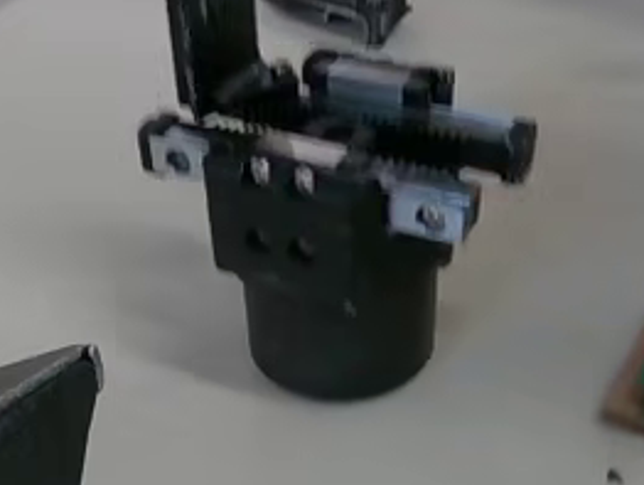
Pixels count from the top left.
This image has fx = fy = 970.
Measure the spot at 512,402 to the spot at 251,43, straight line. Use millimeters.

roughly 107 mm

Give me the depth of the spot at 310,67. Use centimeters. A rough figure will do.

Close to 23 cm.

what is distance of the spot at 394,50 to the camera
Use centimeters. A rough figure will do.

Estimated at 41 cm.

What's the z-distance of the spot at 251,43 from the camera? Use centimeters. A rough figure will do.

23 cm or so.

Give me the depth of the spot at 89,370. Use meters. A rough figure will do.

Roughly 0.10 m from the viewpoint.

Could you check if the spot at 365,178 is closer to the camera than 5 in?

no

